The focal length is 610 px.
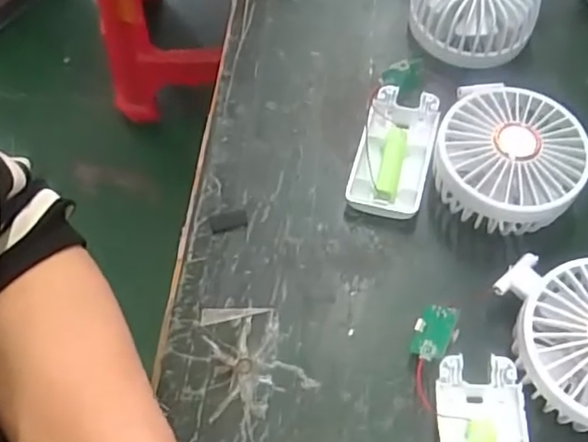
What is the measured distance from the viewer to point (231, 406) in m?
0.320

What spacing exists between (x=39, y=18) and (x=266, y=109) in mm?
1217

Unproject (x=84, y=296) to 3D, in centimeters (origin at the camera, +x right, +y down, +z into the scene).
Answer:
(-10.2, 3.7, 30.3)

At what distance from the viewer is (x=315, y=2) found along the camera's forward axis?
18.56 inches

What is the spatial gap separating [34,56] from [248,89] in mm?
1171

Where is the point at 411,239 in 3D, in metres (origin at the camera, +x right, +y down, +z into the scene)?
(0.072, 0.011, 0.370)

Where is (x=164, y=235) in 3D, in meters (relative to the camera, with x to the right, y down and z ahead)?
(-0.258, 0.031, 1.249)

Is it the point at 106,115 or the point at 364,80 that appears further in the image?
the point at 106,115

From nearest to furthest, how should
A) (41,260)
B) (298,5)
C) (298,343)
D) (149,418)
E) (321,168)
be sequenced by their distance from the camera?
(149,418) < (41,260) < (298,343) < (321,168) < (298,5)

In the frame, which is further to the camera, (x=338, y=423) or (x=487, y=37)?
(x=487, y=37)

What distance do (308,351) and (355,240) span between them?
0.247ft

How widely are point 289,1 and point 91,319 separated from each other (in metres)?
0.293

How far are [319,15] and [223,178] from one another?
0.158 m

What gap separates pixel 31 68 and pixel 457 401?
1.376 metres

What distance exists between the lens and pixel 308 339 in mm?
337

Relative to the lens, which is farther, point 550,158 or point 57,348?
point 550,158

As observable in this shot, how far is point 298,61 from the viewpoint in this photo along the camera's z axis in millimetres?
444

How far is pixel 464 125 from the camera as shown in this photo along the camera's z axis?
0.358 meters

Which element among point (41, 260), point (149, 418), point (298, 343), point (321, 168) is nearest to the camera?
point (149, 418)

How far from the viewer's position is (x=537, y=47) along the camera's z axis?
43.7 cm

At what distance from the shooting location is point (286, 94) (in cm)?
42.7

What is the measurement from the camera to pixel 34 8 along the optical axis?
1.454 metres

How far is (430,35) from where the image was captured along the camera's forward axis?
1.402ft
